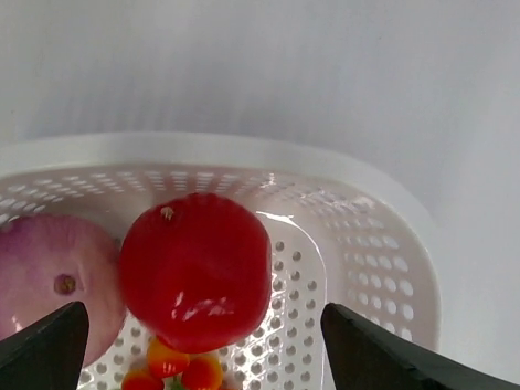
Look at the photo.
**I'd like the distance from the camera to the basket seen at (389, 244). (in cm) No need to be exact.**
20

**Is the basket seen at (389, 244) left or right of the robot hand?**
right

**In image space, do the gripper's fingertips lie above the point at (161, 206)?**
no

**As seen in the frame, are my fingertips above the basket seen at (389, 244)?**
no

